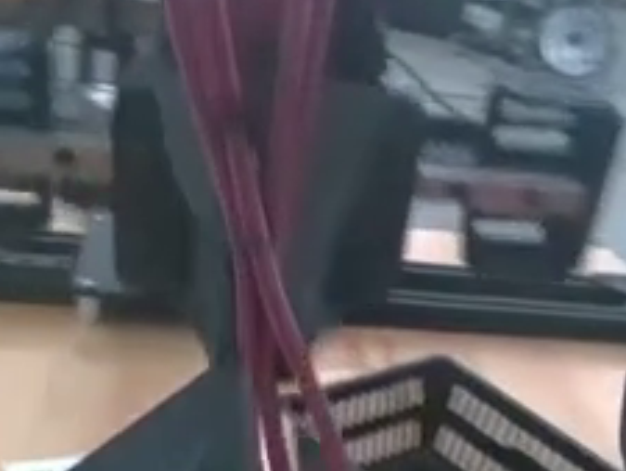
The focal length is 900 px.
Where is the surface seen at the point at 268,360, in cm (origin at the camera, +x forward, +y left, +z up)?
(18.1, 0.8, -2.5)

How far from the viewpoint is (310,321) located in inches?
7.29

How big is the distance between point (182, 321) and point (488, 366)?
0.202m

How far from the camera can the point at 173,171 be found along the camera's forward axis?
218 mm

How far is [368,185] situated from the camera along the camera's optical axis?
216mm

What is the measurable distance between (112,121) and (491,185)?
3.95 inches

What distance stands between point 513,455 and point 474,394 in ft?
0.125

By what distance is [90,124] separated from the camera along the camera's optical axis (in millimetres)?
242

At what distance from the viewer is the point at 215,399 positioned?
0.090m

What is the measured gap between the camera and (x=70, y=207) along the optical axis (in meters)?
0.253

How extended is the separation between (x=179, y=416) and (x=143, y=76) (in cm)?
14.7

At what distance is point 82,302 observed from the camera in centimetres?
56.8

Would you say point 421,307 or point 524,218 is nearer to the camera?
point 524,218

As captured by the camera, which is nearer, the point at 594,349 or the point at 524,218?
the point at 524,218

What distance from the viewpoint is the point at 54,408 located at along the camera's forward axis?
47.9cm

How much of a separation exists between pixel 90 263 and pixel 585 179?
394mm

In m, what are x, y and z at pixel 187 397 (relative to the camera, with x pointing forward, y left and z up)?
(0.091, 0.012, -0.016)

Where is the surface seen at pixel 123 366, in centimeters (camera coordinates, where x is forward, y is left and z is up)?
(52.7, 10.7, -7.5)

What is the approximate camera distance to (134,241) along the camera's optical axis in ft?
0.797

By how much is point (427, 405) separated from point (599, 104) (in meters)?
0.271
